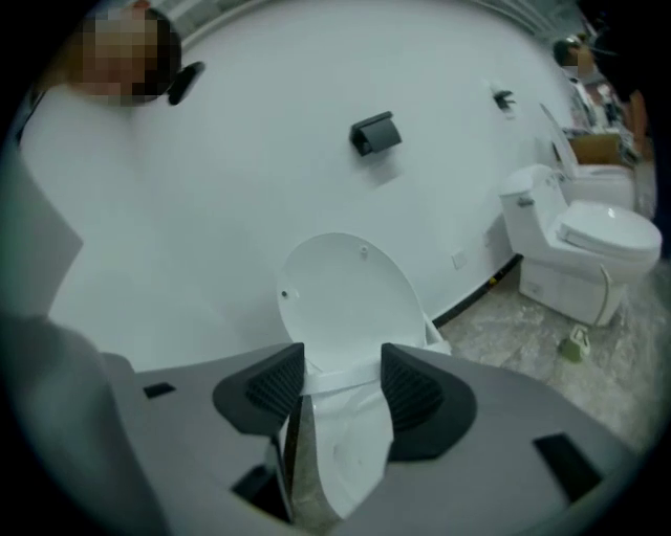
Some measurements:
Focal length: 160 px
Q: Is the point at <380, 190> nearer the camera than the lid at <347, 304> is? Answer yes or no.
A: no
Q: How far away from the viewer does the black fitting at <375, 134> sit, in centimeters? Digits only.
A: 46.7
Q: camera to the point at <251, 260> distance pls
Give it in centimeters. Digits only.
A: 66.8
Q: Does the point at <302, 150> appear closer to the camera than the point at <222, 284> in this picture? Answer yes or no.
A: yes
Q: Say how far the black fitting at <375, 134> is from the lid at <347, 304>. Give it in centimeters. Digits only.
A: 58.8
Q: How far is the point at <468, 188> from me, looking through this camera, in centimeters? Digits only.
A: 62.7
